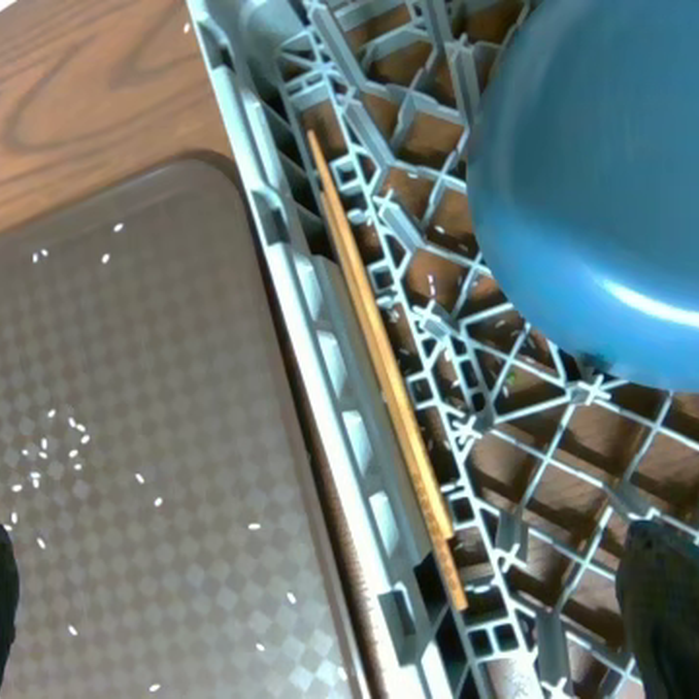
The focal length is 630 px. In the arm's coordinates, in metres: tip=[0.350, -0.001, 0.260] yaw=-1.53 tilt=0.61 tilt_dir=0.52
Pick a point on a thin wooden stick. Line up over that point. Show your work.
Thin wooden stick: pixel (416, 459)
Spot straight below the gripper: (476, 459)
Error right in the image: about -0.029 m
Error up in the image: about 0.001 m
Image right, in the arm's axes = (cos(yaw), sin(yaw)) = (cos(-1.53), sin(-1.53)) = (0.041, -0.999)
Image up, in the arm's axes = (-sin(yaw), cos(yaw)) = (0.999, 0.041)
Move = error right * image right + error up * image up = -0.029 * (0.041, -0.999) + 0.001 * (0.999, 0.041) = (0.000, 0.029) m
Target = tip + move = (0.350, -0.001) + (0.000, 0.029) = (0.350, 0.028) m
Length of the move = sqrt(0.000^2 + 0.029^2) = 0.029 m
Lined up already (within 0.02 m)? 0.029 >= 0.02, so no
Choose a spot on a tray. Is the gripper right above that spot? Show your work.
Tray: pixel (105, 433)
Spot straight below the gripper: (476, 459)
Error right in the image: about -0.241 m
Error up in the image: about 0.011 m
Image right, in the arm's axes = (cos(yaw), sin(yaw)) = (cos(-1.53), sin(-1.53)) = (0.041, -0.999)
Image up, in the arm's axes = (-sin(yaw), cos(yaw)) = (0.999, 0.041)
Move = error right * image right + error up * image up = -0.241 * (0.041, -0.999) + 0.011 * (0.999, 0.041) = (0.001, 0.241) m
Target = tip + move = (0.350, -0.001) + (0.001, 0.241) = (0.351, 0.240) m
Length of the move = sqrt(0.001^2 + 0.241^2) = 0.241 m
Lined up (within 0.02 m)? 0.241 >= 0.02, so no
